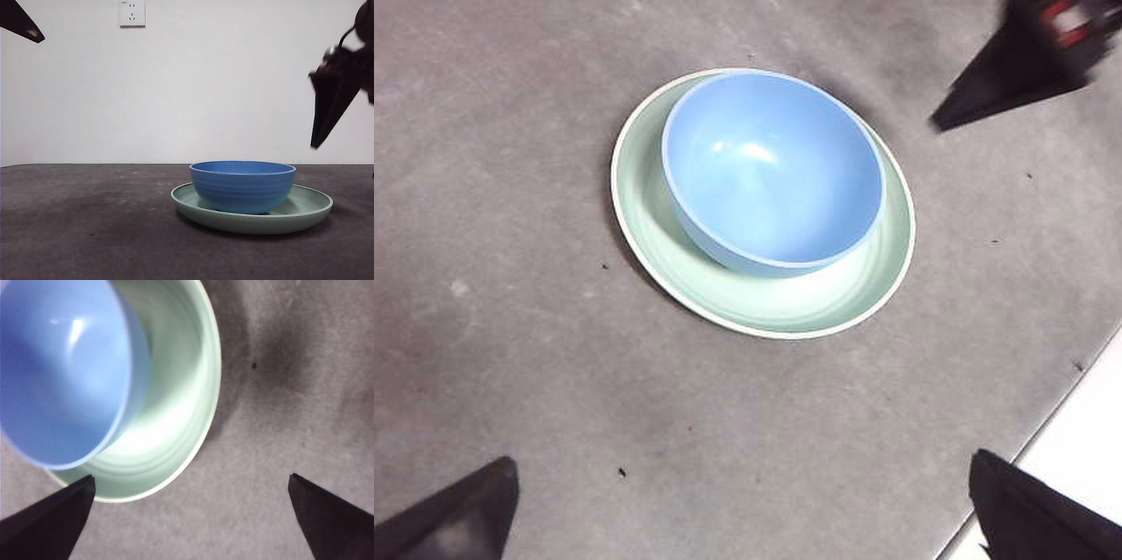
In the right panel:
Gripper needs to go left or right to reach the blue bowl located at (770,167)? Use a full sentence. From the hand's current position, the blue bowl located at (770,167) is to the right.
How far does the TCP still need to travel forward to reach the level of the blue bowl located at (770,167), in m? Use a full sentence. In the pointing direction, the distance still to close between the jaws and the blue bowl located at (770,167) is 0.322 metres.
